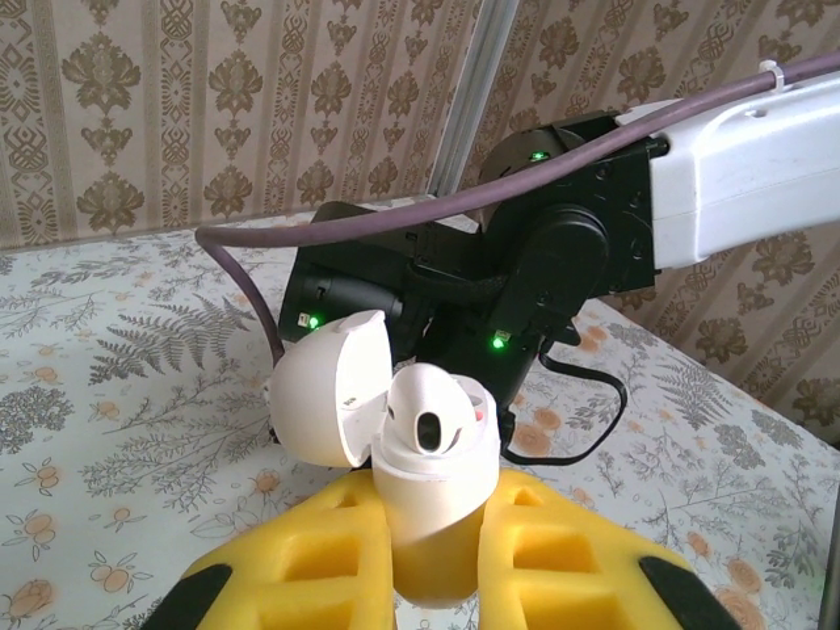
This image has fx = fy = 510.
<question>For my lab report, what is the width of the seated earbud at [428, 418]?</question>
<answer>1.4 cm</answer>
<question>Which sits in front relative to the camera, the lid at [328, 407] or the table at [118, 394]?</question>
<answer>The lid</answer>
<question>From the camera, how far is the case at [435, 492]?</question>
<answer>7.4 cm</answer>
